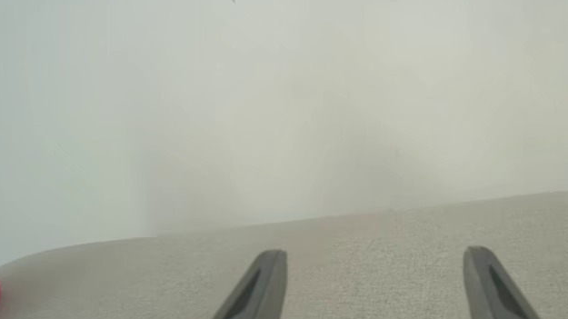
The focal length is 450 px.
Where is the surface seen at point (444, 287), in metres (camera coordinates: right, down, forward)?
(0.105, 0.085, 0.274)

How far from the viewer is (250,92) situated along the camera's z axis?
2.206ft

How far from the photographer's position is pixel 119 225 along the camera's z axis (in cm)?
86.6

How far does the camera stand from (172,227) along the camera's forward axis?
819 mm

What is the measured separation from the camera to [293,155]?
68.2 cm

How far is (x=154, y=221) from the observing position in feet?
2.73

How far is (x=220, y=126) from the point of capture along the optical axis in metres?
0.71

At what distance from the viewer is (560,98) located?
507 mm

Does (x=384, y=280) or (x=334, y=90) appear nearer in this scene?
(x=384, y=280)

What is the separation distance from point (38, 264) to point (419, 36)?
0.52 m

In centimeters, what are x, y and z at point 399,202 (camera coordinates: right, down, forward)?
(16.9, 6.3, 64.1)

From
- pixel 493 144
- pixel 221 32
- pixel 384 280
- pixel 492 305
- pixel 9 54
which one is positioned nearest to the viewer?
pixel 492 305

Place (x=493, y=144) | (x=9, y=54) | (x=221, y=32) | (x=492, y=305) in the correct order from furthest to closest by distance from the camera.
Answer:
(x=9, y=54), (x=221, y=32), (x=493, y=144), (x=492, y=305)

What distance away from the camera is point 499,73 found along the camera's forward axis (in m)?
0.53

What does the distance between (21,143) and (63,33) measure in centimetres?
23.4

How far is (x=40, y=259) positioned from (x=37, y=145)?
0.35 metres

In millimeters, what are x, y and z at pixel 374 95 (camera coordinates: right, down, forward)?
(121, -86, 602)

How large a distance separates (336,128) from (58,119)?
47.1cm

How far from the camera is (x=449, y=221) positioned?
1.205ft

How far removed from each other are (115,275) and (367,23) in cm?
40.6

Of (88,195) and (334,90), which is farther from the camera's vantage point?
(88,195)

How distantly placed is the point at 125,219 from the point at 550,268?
74.7 centimetres

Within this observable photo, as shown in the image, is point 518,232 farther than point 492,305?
Yes
